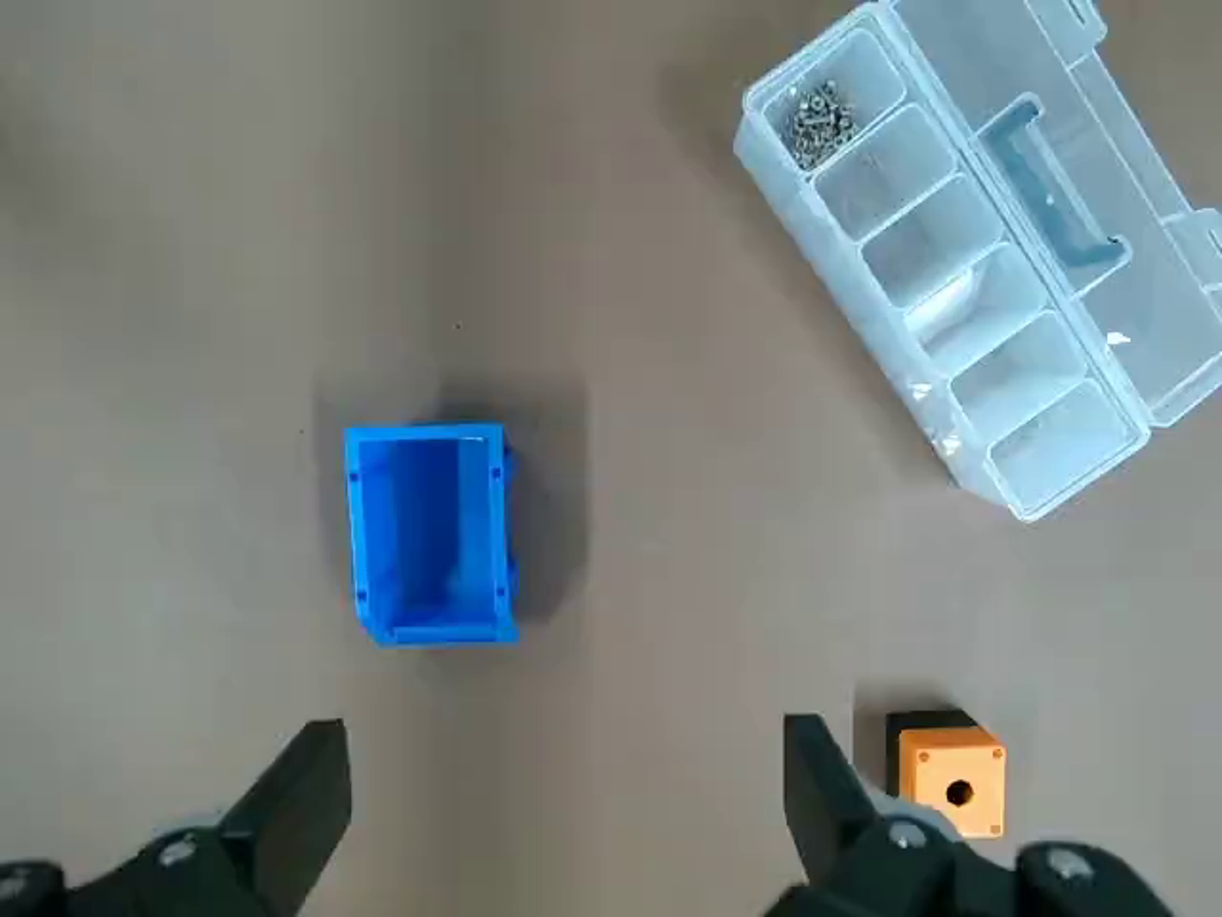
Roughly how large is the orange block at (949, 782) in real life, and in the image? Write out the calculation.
Actual size: about 7.8 cm
Edge pixels: (900, 782), (1005, 782)
Size in the image = 1005 - 900 = 105 px
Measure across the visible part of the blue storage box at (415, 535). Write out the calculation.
Actual size: about 11.3 cm
Edge pixels: (351, 538), (506, 531)
Size in the image = sqrt((506 - 351)^2 + (538 - 531)^2) = 155 px
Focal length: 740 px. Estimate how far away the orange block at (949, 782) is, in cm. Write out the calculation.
Distance from the camera = focal length * actual size / size in the image = 740 * 7.8 / 105 = 55.0 cm
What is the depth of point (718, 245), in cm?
58.5
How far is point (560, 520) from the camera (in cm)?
61.2
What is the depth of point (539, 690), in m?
0.629
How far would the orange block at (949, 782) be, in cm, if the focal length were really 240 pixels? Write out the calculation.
Distance from the camera = focal length * actual size / size in the image = 240 * 7.8 / 105 = 17.8 cm
